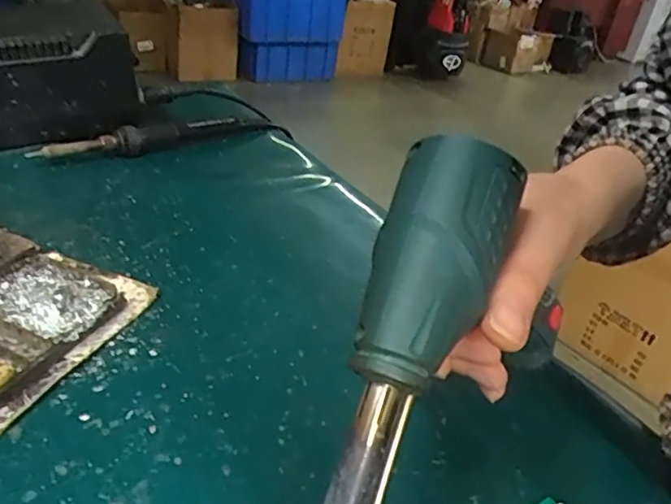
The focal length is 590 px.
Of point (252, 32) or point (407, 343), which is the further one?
point (252, 32)

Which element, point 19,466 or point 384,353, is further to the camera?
point 19,466

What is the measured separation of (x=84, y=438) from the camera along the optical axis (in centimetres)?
25.9

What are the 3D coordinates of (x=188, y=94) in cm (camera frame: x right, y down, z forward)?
(-13.3, -14.3, 53.3)

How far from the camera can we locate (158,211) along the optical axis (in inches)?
16.70

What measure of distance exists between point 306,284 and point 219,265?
58 mm

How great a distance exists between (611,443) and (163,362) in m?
0.225

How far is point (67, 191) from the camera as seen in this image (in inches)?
17.04

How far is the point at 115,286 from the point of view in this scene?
1.094ft

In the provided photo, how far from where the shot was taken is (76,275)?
1.098ft

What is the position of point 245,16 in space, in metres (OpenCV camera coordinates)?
(-0.409, -1.070, 2.664)

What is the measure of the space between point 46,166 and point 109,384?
237mm

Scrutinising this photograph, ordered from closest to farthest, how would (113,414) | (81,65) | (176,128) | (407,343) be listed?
(407,343)
(113,414)
(81,65)
(176,128)

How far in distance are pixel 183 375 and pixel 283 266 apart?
11.5 cm

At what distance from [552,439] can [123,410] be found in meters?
0.207

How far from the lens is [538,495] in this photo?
10.26 inches

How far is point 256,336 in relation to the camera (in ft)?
1.074

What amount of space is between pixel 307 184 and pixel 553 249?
29.5 centimetres

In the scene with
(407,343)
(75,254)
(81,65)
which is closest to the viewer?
(407,343)

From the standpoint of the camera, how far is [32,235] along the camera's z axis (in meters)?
0.379

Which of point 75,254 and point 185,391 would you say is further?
point 75,254

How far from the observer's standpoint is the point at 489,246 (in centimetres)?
19.3

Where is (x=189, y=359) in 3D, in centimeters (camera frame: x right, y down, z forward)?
(-7.6, 5.6, 30.7)
